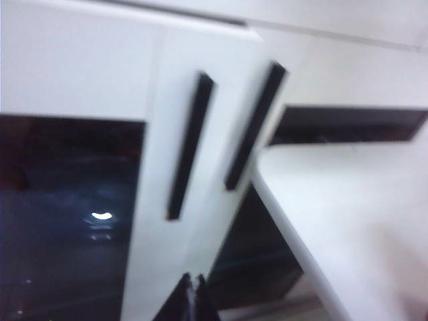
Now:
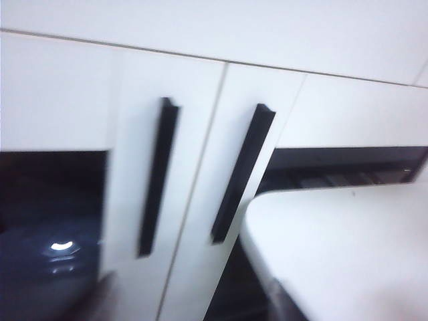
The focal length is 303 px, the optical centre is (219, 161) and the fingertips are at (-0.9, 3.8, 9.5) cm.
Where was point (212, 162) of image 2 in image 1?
[230, 117]
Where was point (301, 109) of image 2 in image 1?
[311, 68]
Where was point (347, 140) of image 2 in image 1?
[349, 99]
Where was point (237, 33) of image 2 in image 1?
out of view
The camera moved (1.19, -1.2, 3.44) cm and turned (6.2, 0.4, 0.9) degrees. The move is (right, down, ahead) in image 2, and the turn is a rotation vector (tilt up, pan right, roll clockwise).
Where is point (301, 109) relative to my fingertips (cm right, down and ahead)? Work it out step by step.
Same point in image 1: (311, 68)
Lens distortion: small
With the camera's turn undone = (311, 68) rotated by (-6.2, -0.4, -0.9) degrees = (305, 102)
Shift in y = 102 - 109 = -7 px, too small to triangulate
Estimated depth ≈ 25.5 cm
Right of the camera = (x - centre x) * depth / focal length = (301 - 219) * 25.5 / 303 = 6.9 cm
Down from the camera = (y - centre y) * depth / focal length = (109 - 161) * 25.5 / 303 = -4.4 cm
Offset = (right, down, depth) - fingertips = (6.9, -4.4, 25.5) - (-0.9, 3.8, 9.5) = (7.8, -8.2, 16.0) cm
Between the fingers? no
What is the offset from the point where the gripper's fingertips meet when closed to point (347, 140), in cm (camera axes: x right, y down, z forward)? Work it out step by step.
Same point in image 1: (349, 99)
Lens distortion: small
With the camera's turn undone = (349, 99) rotated by (-6.2, -0.4, -0.9) degrees = (344, 131)
Shift in y = 131 - 140 = -9 px, too small to triangulate
Estimated depth ≈ 30.6 cm
Right of the camera = (x - centre x) * depth / focal length = (347 - 219) * 30.6 / 303 = 12.9 cm
Down from the camera = (y - centre y) * depth / focal length = (140 - 161) * 30.6 / 303 = -2.1 cm
Offset = (right, down, depth) - fingertips = (12.9, -2.1, 30.6) - (-0.9, 3.8, 9.5) = (13.8, -5.9, 21.1) cm
Between the fingers? no
